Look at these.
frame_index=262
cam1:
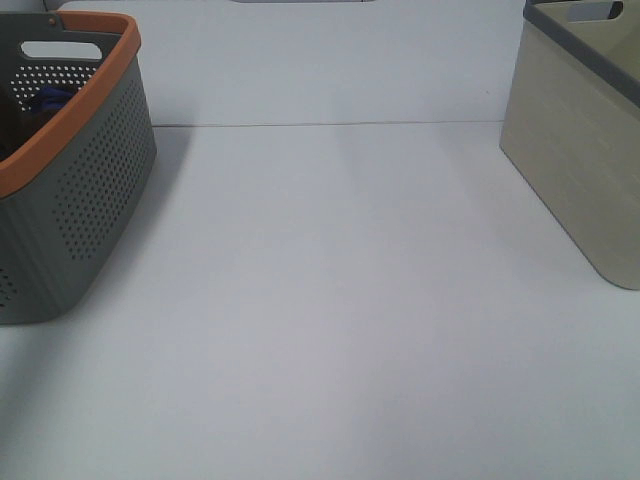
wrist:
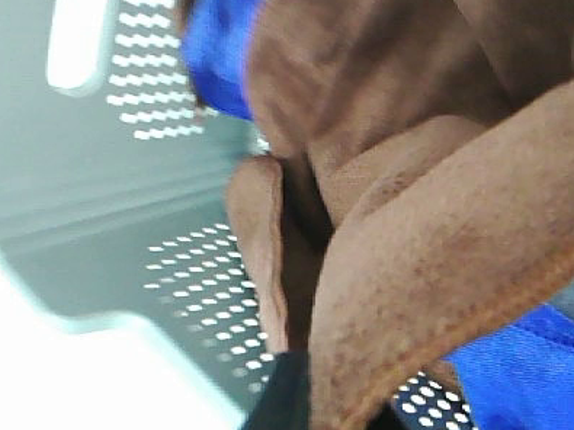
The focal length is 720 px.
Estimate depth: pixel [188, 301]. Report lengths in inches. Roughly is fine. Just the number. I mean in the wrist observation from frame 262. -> 14
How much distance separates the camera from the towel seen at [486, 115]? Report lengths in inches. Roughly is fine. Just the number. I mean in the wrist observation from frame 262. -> 12
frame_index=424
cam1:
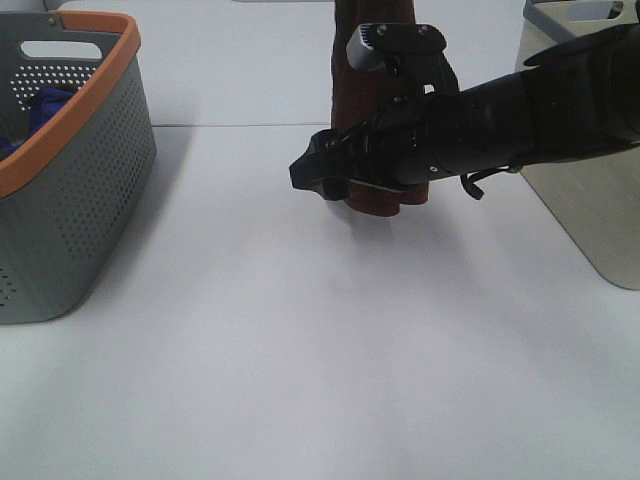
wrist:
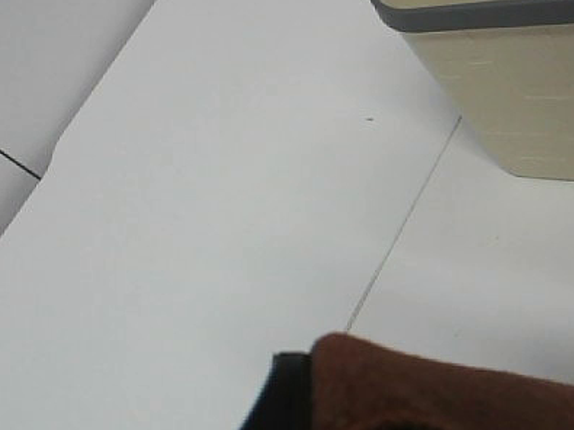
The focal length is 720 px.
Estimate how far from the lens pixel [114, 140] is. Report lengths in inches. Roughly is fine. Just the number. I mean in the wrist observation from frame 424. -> 38
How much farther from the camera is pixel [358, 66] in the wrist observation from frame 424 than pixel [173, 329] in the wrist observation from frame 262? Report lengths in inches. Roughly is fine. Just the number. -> 17
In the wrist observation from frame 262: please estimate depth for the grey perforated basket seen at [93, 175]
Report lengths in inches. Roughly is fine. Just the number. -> 15
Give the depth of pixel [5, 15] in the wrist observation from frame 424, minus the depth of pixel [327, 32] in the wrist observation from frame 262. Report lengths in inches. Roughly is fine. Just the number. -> 26
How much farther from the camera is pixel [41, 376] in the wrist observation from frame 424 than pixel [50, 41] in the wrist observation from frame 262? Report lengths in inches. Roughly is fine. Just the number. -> 18
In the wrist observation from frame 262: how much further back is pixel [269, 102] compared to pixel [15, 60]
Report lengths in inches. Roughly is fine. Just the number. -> 2
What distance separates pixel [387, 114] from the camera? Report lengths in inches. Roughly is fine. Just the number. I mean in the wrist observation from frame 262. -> 13
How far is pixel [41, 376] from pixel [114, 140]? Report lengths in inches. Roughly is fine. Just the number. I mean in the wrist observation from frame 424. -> 13
